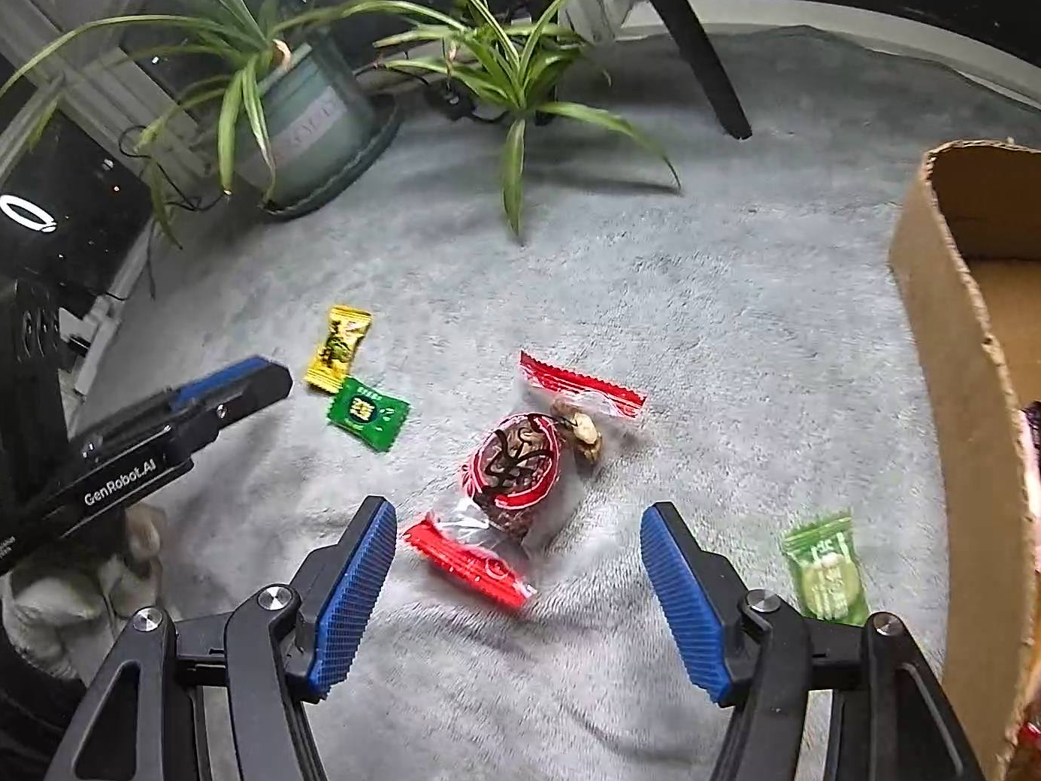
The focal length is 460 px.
- Looking at the green candy seen at (371, 413), how wide is it?
- about 2.4 centimeters
- Could you estimate how far the green candy seen at (371, 413) is from the camera?
- about 21.5 centimeters
- The yellow packet seen at (330, 363) is how far from the green candy seen at (371, 413)?
- about 5.0 centimeters
